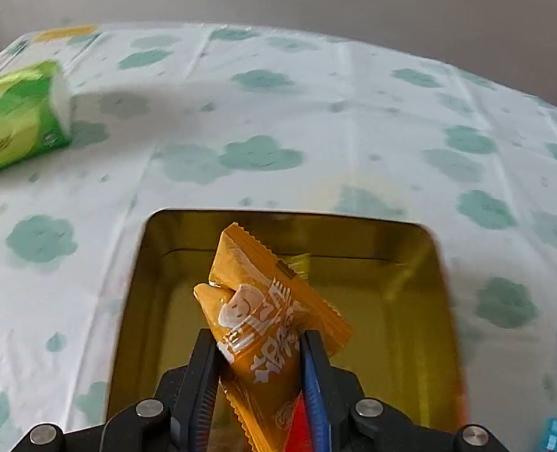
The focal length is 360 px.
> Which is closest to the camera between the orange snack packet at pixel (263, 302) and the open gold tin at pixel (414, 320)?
the orange snack packet
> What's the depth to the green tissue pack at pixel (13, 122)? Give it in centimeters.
about 25.2 centimeters
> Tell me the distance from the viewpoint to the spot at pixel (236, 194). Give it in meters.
about 0.275 meters
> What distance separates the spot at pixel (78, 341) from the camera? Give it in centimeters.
about 19.8 centimeters
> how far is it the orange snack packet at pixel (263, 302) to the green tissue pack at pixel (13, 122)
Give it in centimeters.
about 30.2 centimeters
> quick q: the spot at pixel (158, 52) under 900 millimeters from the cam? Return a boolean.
true
